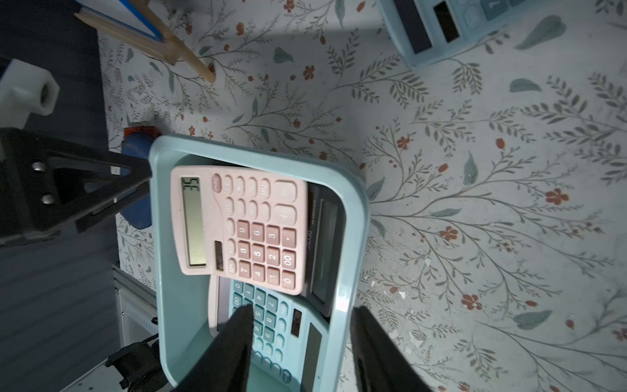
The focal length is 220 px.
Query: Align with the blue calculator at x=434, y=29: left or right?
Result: right
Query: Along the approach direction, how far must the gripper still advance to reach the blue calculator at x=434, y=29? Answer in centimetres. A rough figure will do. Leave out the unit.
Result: 18
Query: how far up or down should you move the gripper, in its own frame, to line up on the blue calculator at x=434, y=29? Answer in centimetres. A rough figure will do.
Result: up 12
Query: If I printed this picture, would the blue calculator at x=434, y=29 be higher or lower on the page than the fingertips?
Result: higher
